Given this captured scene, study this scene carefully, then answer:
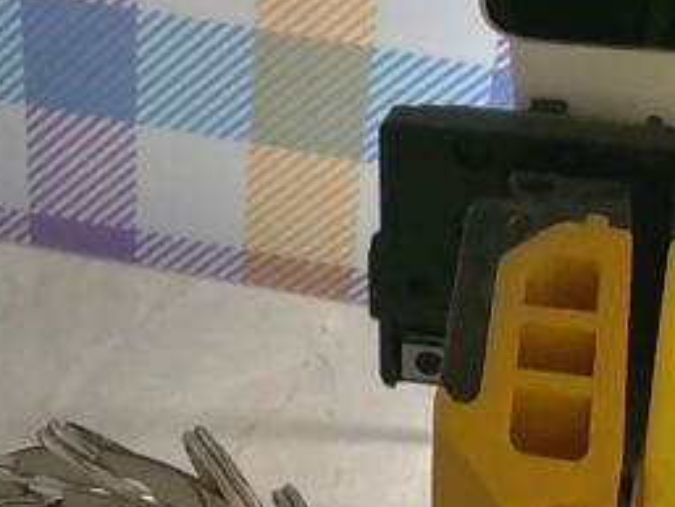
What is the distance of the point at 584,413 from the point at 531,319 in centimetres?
1.6

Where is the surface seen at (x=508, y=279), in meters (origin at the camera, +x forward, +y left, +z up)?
(0.148, -0.025, -0.004)

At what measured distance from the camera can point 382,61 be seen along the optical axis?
2.465 ft

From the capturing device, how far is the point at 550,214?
0.517ft

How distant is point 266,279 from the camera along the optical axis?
2.789 ft

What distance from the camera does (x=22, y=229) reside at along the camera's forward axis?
887 millimetres

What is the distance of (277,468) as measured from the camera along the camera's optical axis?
571mm

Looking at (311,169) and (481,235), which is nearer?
(481,235)

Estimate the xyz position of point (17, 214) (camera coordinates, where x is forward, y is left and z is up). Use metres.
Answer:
(0.881, 0.252, 0.032)

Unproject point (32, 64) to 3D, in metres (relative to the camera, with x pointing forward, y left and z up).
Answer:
(0.824, 0.225, 0.143)

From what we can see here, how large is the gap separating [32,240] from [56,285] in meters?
0.167

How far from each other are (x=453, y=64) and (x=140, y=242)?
0.298 metres

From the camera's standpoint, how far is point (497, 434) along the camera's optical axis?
0.430 ft

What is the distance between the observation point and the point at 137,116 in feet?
2.688

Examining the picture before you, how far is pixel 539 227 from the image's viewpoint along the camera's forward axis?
0.155 metres

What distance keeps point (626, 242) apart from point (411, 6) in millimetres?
605

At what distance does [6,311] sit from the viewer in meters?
0.702

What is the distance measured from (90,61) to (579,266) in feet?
2.332

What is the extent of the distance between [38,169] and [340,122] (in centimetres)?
25.1
